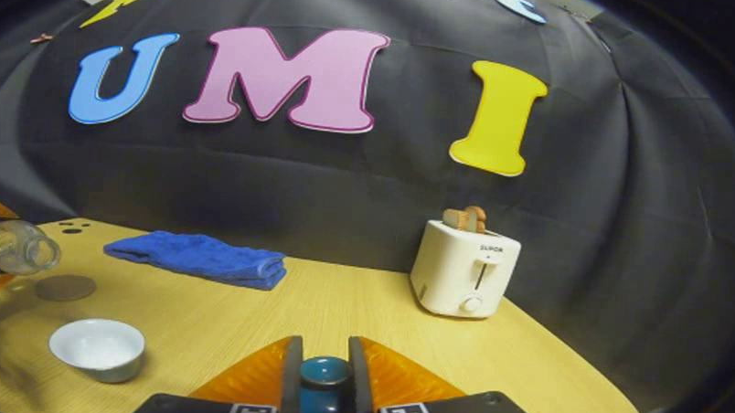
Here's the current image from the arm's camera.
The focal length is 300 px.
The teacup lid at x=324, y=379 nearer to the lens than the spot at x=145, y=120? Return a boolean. true
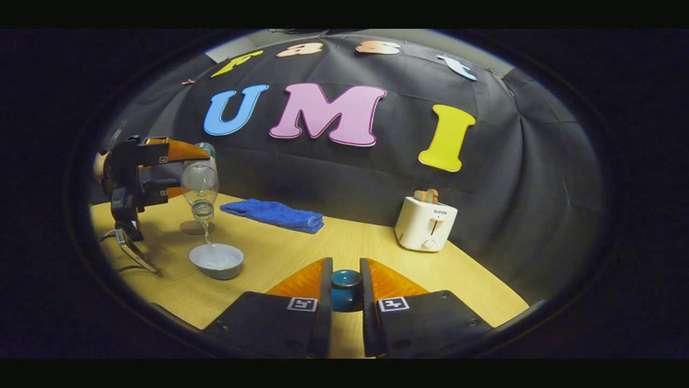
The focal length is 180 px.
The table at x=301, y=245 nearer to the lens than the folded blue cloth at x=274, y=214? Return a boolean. true
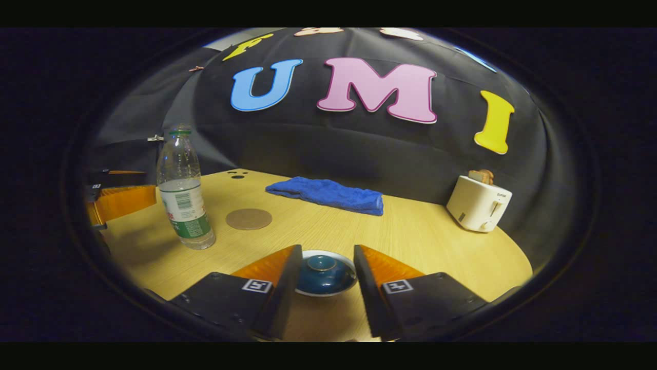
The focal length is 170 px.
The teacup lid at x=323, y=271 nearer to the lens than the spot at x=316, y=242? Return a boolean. true
